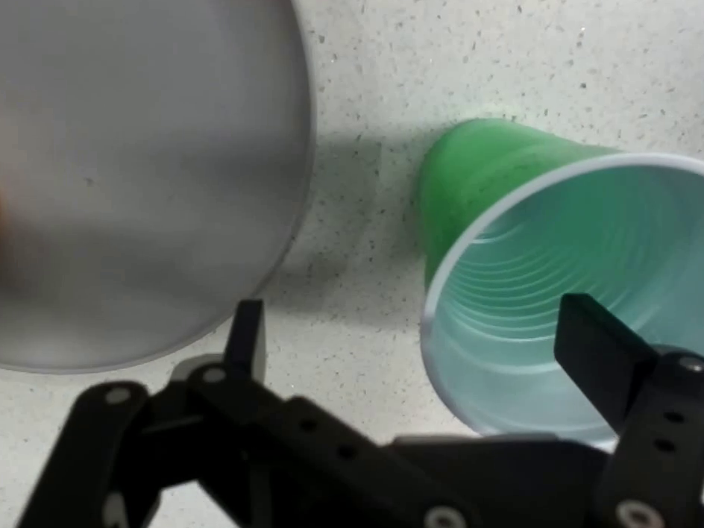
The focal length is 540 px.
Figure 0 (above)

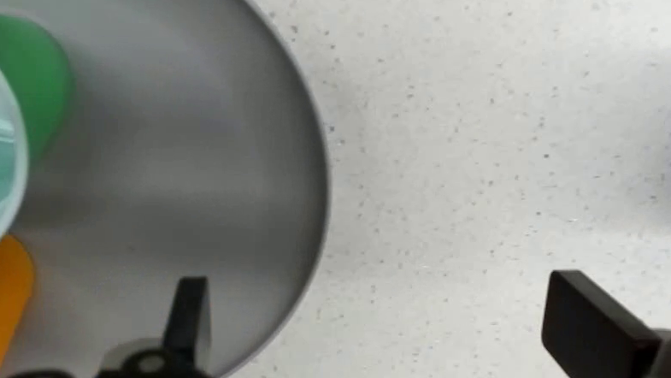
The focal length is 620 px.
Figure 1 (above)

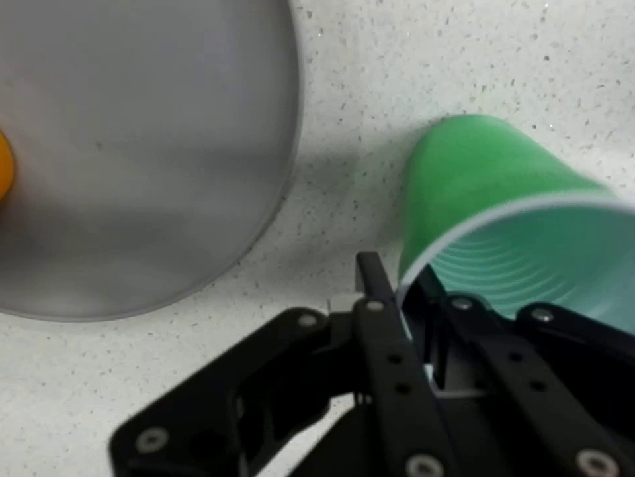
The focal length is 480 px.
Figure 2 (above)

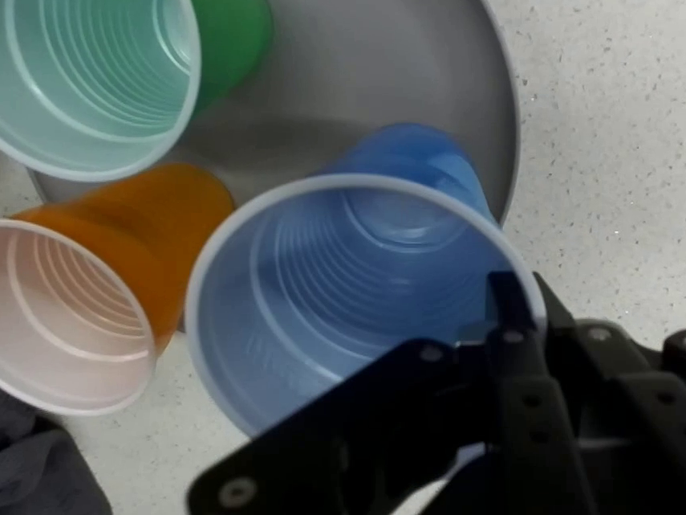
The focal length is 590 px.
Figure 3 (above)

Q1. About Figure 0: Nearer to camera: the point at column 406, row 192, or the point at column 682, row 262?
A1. The point at column 682, row 262 is closer.

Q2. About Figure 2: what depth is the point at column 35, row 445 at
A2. Looks like 34.7 centimeters.

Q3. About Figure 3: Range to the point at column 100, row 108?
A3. Estimated at 24.6 centimeters.

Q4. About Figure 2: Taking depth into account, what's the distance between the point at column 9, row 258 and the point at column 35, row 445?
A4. roughly 16.2 centimeters

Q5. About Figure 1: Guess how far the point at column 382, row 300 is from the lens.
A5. 35.6 centimeters.

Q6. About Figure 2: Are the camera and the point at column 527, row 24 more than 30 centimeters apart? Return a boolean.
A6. False

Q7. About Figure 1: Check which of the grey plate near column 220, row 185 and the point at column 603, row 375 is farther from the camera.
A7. The grey plate near column 220, row 185 is farther.

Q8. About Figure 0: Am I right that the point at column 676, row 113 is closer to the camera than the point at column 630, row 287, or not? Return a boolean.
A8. False

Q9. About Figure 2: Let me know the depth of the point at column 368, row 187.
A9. Maybe 25.6 centimeters.

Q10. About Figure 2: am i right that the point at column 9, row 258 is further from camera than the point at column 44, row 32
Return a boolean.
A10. True

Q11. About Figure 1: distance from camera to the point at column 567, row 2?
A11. 31.0 centimeters from the camera.

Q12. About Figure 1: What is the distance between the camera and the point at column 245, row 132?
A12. It's roughly 30.7 centimeters from the lens.

